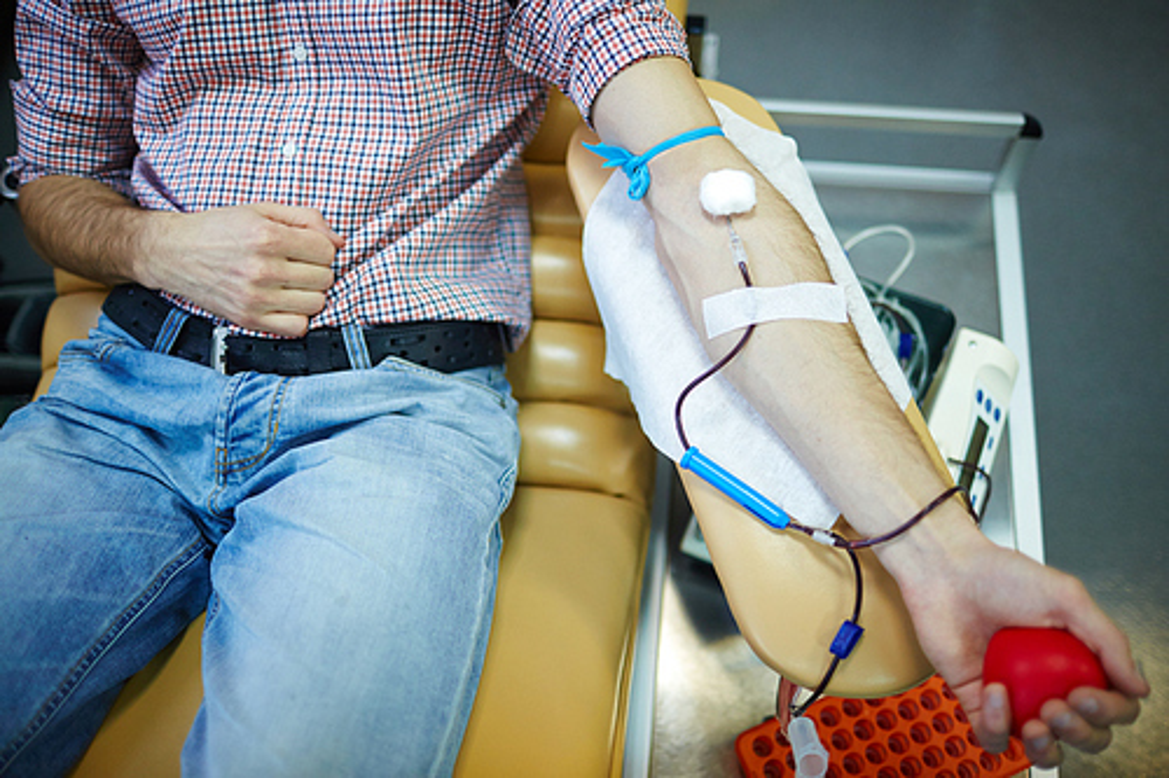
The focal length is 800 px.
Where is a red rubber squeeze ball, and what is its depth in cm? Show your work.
Pixel: (1039, 669)
Edges: (983, 671), (1100, 664)
Span in the image = sqrt((1100 - 983)^2 + (671 - 664)^2) = 117 px
Actual span: about 5.7 cm
Distance from the camera = focal length * actual span / span in the image = 800 * 5.7 / 117 = 39.0 cm
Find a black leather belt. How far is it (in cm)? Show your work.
Pixel: (309, 346)
Edges: (104, 309), (501, 356)
Span in the image = sqrt((501 - 104)^2 + (356 - 309)^2) = 400 px
Actual span: about 31.6 cm
Distance from the camera = focal length * actual span / span in the image = 800 * 31.6 / 400 = 63.2 cm
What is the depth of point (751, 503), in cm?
47.3
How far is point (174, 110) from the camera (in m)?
0.679
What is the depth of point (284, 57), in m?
0.644
